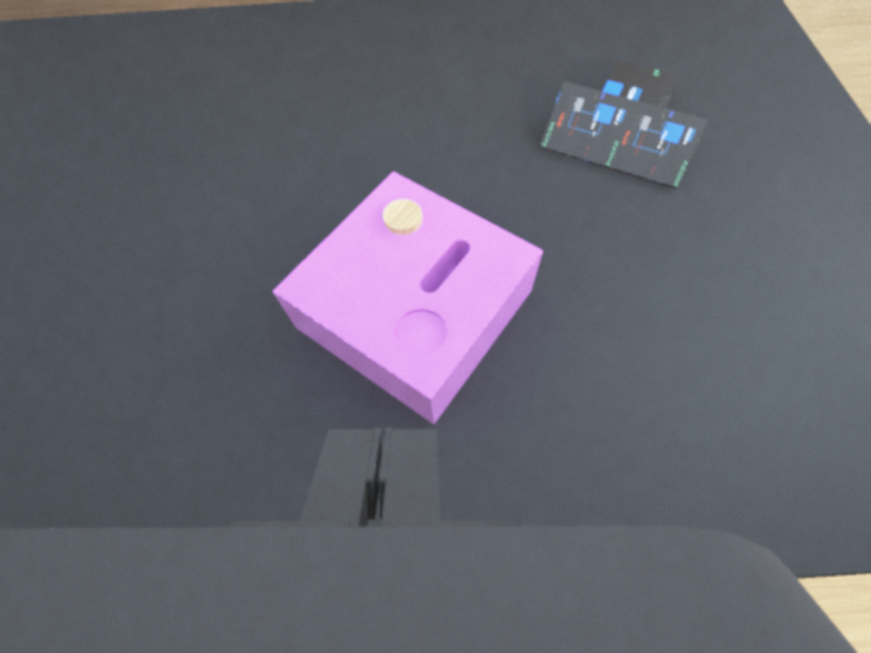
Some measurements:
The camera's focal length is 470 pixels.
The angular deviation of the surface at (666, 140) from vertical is 53 degrees.
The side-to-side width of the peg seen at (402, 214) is 3.5 cm.
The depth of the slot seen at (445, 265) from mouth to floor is 3.2 cm.
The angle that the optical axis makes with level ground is 63 degrees.
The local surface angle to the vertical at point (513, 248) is 90 degrees.
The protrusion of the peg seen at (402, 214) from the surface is 0.8 cm.
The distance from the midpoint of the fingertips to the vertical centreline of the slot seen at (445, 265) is 20.5 cm.
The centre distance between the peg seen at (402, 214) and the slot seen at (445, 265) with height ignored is 6.4 cm.
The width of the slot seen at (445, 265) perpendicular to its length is 1.7 cm.
